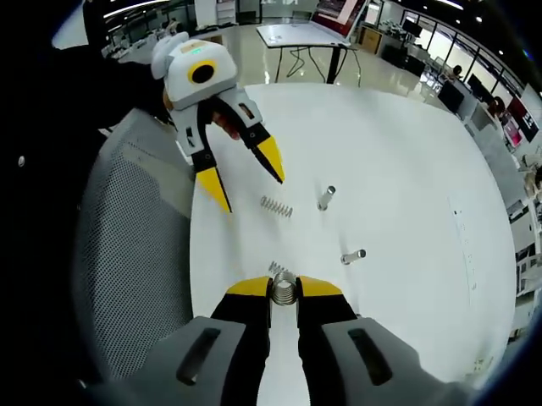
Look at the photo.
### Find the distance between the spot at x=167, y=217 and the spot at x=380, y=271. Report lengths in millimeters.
361 millimeters

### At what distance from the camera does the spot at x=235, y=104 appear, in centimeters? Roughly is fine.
17 centimeters

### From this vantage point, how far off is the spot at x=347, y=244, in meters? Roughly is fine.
0.26 meters

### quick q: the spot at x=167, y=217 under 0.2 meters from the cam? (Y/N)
N

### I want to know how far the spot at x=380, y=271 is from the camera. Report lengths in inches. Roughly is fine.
9 inches

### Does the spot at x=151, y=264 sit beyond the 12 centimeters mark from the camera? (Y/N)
Y

